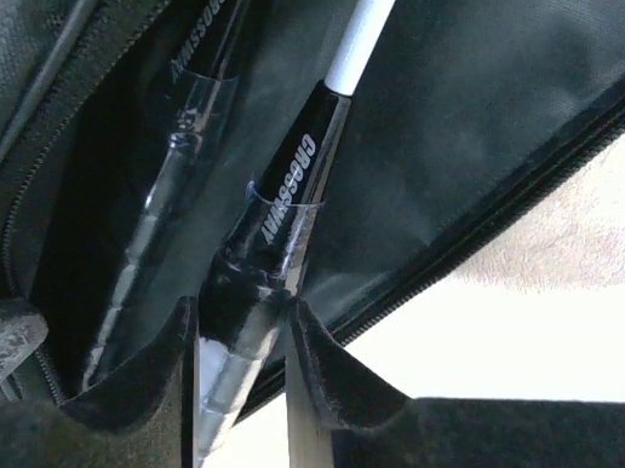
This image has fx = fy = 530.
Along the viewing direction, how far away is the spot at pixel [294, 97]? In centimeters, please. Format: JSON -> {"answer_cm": 15.0}
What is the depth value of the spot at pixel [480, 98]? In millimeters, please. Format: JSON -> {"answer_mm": 131}
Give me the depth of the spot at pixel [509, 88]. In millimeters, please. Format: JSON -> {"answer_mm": 128}
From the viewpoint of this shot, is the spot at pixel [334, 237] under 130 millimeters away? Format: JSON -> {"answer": false}
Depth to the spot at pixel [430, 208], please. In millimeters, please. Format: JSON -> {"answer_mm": 148}
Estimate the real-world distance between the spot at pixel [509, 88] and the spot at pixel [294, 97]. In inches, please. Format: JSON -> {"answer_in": 2.2}
